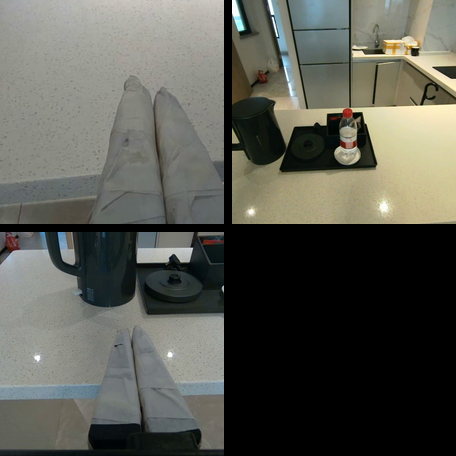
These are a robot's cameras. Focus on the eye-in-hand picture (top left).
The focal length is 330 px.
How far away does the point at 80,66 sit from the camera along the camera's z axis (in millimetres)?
475

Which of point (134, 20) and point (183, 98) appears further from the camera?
point (134, 20)

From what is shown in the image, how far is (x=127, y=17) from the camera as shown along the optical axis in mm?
564

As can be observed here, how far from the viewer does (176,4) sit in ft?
1.90

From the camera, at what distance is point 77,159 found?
35.0cm

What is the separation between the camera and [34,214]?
125.2 centimetres

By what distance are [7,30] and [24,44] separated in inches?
2.69

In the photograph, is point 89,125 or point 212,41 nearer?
point 89,125

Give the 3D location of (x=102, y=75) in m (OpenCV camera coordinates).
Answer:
(-0.012, -0.050, 0.453)

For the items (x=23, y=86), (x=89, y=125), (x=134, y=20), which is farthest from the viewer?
(x=134, y=20)

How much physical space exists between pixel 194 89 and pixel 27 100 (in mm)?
219

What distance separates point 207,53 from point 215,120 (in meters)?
0.14

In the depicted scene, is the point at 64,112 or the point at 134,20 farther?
the point at 134,20

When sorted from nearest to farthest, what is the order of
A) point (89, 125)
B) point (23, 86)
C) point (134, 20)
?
point (89, 125), point (23, 86), point (134, 20)

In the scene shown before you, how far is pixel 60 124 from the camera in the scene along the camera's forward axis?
392 mm

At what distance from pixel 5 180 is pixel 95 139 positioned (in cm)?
10.5

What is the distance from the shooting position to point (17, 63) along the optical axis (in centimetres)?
49.8

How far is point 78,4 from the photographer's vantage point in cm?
62.1

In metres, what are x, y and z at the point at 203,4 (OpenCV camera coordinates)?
(0.163, -0.188, 0.567)

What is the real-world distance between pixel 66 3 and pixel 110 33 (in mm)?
152

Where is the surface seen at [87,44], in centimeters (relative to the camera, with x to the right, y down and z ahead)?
(-3.6, -10.4, 51.4)

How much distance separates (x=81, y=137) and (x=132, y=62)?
15.1cm

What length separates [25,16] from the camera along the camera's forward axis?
0.61 metres
